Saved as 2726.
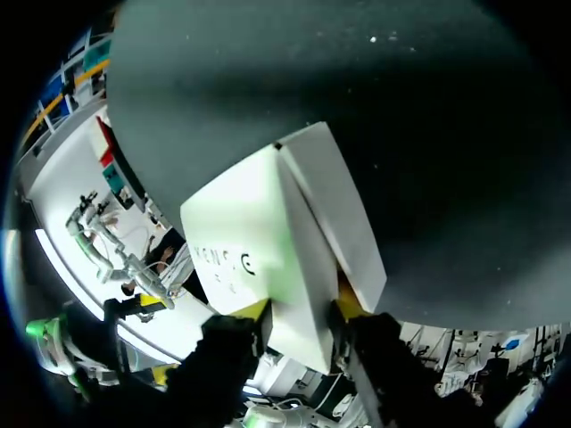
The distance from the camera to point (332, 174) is 9.2 cm.
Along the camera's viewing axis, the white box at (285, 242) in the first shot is 8.7 cm out.
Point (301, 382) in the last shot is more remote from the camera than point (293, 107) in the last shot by 388.1 cm.
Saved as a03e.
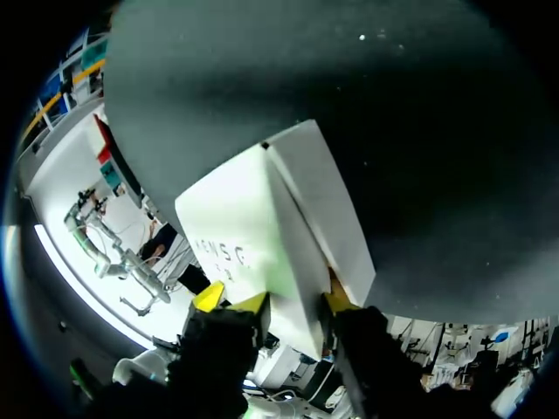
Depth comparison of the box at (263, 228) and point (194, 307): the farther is point (194, 307).
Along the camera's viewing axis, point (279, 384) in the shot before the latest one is 341.1 cm out.
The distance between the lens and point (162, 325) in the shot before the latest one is 203.3 cm.
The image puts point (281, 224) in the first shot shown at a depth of 8.4 cm.
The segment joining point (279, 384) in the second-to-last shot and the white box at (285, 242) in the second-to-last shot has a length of 512.8 cm.
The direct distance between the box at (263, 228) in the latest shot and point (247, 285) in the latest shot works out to 6.9 cm.
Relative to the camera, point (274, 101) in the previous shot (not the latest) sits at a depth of 9.1 cm.
